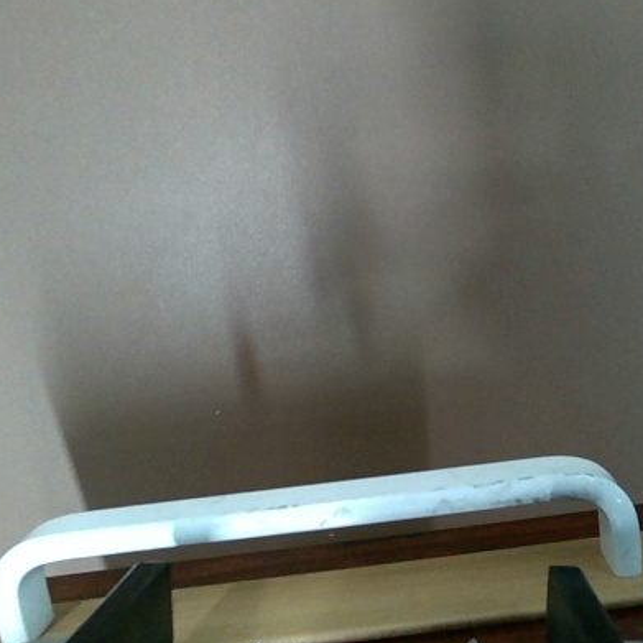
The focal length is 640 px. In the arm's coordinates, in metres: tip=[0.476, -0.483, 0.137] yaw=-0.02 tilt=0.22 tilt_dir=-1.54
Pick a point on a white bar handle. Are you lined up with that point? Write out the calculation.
White bar handle: at (513, 482)
Spot straight below the gripper: (373, 379)
Offset right in the picture ≈ 0.038 m
Offset up in the picture ≈ 0.028 m (measured in the arm's xy plane; from this camera angle, the point appears below the landing spot)
Picture right, in the arm's axes = (cos(yaw), sin(yaw)) = (cos(-0.02), sin(-0.02)) = (1.000, -0.020)
Picture up, in the arm's axes = (-sin(yaw), cos(yaw)) = (0.020, 1.000)
Move = offset right × picture right + offset up × picture up = 0.038 × (1.000, -0.020) + 0.028 × (0.020, 1.000) = (0.039, 0.027) m
Target = tip + move = (0.476, -0.483) + (0.039, 0.027) = (0.515, -0.456) m
Distance to move = √(0.039² + 0.027²) = 0.047 m
Lined up (within 0.02 m)? 0.047 ≥ 0.02, so no
